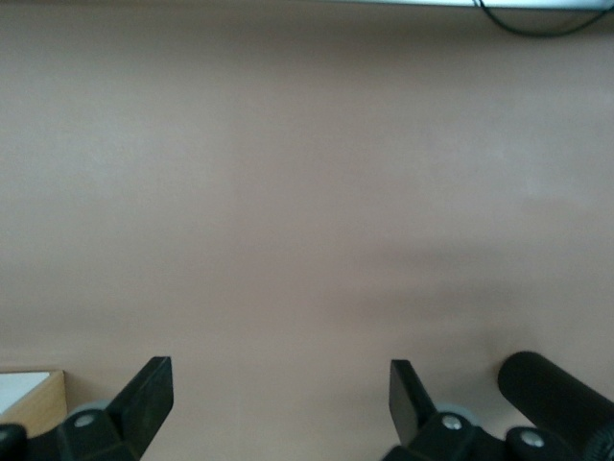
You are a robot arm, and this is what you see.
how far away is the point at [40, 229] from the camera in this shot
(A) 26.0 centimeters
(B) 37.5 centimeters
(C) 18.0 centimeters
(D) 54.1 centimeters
(D) 54.1 centimeters

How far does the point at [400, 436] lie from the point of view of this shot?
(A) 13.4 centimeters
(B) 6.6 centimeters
(A) 13.4 centimeters

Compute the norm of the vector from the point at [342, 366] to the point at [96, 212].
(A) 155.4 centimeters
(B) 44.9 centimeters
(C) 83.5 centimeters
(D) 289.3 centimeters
(B) 44.9 centimeters

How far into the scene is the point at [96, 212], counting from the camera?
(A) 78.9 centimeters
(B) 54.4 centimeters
(B) 54.4 centimeters

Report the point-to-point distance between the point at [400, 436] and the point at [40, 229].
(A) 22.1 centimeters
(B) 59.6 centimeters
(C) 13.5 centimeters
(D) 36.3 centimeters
(B) 59.6 centimeters

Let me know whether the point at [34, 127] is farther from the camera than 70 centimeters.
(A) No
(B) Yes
(A) No

